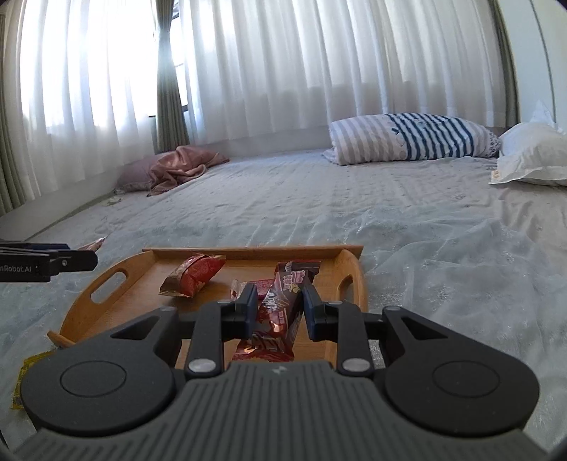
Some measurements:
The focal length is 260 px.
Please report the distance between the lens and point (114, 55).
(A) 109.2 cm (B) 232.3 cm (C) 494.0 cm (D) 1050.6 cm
A
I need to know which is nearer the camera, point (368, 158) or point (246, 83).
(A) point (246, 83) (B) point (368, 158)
B
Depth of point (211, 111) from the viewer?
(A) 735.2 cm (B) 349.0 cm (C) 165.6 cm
C
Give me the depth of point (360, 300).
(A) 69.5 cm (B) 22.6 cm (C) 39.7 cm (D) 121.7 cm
B
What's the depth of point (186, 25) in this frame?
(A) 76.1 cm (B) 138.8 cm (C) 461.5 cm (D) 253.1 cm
B
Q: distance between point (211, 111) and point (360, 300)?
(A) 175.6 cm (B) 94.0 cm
A
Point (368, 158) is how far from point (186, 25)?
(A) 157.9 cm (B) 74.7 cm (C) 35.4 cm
A
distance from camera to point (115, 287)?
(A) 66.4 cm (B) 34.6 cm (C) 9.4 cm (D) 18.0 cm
B
